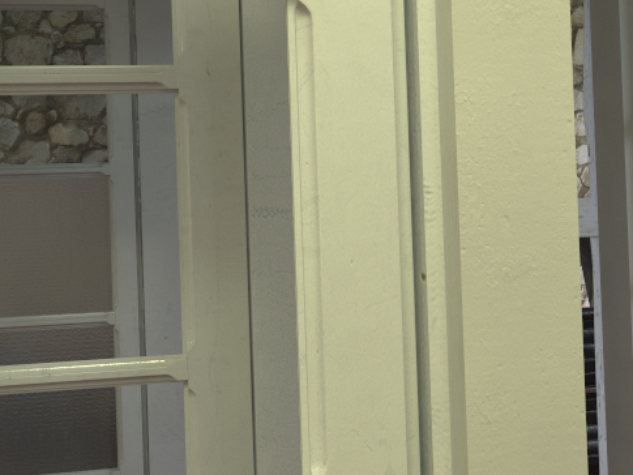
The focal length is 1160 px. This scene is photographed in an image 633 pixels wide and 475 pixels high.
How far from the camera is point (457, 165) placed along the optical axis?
89 cm

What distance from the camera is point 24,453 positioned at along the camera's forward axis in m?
3.19

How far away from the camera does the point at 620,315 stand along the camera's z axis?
316 centimetres

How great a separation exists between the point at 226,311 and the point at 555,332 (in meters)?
0.91

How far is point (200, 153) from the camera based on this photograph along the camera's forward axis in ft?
5.72

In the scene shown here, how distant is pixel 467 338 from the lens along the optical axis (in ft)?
2.94

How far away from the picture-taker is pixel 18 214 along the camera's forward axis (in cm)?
317

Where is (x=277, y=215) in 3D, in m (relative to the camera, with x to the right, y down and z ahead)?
(-0.06, -0.03, 1.76)

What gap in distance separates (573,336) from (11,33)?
100 inches

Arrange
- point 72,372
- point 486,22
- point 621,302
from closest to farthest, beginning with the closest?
point 486,22, point 72,372, point 621,302

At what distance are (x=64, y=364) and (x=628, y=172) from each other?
1.86 metres

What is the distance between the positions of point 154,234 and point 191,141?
5.00ft

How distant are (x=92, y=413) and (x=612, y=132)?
1.63 m

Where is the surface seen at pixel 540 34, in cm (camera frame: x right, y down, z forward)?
(18, -16, 90)

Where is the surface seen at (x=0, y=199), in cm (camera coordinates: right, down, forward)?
(-85, -11, 316)

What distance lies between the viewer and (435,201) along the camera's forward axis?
0.93m

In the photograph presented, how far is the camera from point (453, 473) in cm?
93

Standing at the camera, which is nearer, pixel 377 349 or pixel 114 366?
pixel 377 349

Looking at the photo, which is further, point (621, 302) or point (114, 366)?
point (621, 302)

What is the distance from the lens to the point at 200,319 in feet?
5.75

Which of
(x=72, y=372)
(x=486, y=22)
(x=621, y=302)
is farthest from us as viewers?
(x=621, y=302)

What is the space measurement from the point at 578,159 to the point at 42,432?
4.20 m

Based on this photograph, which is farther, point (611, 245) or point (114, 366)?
point (611, 245)
